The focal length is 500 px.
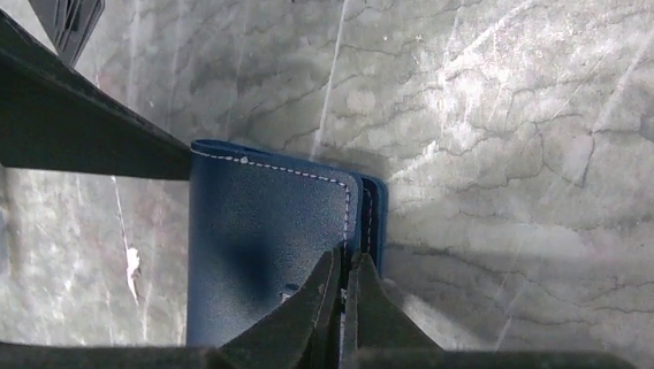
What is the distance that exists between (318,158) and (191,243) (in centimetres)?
5.7

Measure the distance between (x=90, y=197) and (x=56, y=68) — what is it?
119mm

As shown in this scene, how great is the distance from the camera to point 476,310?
13.3 cm

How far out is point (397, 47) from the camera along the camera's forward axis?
0.13 meters

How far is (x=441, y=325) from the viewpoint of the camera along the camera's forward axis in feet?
0.47

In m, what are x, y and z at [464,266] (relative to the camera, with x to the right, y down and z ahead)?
(0.038, 0.022, 0.133)

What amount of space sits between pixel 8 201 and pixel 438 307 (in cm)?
33.0

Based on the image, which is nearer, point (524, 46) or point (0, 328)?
point (524, 46)

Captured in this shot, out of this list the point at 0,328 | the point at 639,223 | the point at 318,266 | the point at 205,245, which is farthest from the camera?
the point at 0,328

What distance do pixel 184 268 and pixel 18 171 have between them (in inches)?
6.84

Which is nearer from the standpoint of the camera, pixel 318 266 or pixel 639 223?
pixel 639 223

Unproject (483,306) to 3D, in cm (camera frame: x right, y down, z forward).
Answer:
(4.2, 3.3, 13.2)

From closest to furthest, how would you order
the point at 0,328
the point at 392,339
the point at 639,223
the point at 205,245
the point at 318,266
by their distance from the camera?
the point at 392,339
the point at 639,223
the point at 318,266
the point at 205,245
the point at 0,328

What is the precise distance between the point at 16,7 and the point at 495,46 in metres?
0.27

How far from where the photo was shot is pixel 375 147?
0.14 metres

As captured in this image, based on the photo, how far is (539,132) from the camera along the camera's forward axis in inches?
4.43

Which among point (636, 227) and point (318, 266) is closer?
point (636, 227)

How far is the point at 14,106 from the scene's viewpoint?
172mm

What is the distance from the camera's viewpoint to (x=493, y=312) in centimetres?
13.0

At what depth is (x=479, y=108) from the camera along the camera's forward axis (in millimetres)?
121

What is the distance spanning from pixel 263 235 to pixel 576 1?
106mm

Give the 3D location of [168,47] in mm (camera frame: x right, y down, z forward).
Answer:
(-60, -53, 199)

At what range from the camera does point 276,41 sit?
16.1 centimetres
